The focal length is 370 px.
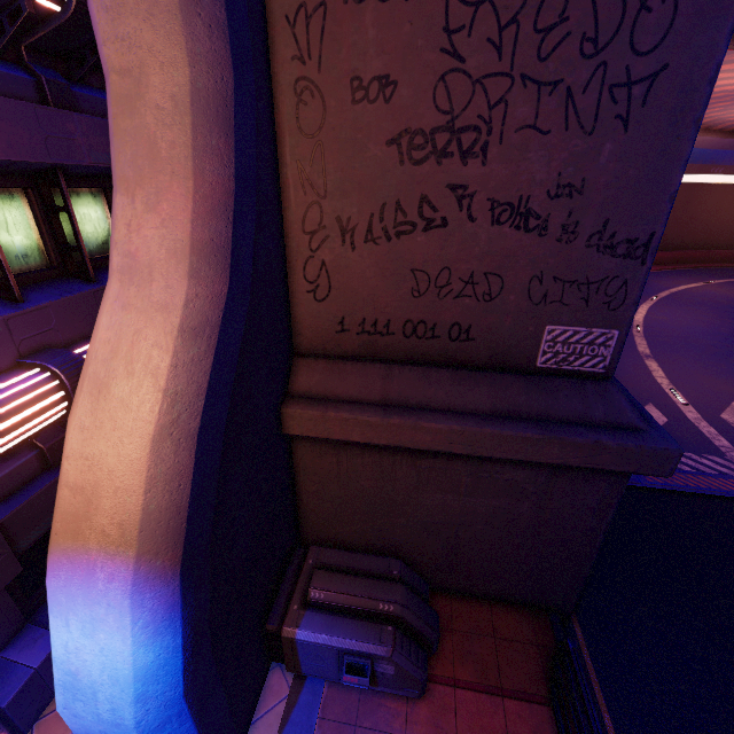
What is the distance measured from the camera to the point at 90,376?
9.57 feet

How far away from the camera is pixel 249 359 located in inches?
166

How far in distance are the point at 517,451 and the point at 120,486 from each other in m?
4.47

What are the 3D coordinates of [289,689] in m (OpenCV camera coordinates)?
(-1.17, 4.87, 5.53)

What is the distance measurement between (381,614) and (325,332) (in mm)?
4168

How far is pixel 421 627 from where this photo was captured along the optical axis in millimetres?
5367

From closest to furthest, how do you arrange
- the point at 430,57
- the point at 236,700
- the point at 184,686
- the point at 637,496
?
the point at 184,686 → the point at 430,57 → the point at 236,700 → the point at 637,496

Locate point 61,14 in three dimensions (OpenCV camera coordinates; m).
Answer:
(-3.76, -4.34, 4.52)

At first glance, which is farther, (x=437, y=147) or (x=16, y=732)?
(x=16, y=732)

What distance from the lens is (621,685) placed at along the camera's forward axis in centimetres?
580

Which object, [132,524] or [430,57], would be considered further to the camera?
[430,57]

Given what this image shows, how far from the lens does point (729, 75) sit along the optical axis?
17.8m

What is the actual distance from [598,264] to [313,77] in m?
3.96

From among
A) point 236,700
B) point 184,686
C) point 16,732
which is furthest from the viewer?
point 16,732

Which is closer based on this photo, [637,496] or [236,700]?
[236,700]

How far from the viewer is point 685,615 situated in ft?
22.2

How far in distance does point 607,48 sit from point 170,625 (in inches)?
256

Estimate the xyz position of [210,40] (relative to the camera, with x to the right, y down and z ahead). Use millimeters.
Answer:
(-1202, -2506, 2818)

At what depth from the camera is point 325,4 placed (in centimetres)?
381

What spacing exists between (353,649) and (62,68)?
9.24 meters

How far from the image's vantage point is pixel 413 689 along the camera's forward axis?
16.9ft

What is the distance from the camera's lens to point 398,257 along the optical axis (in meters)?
4.80

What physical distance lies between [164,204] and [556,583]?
778 cm
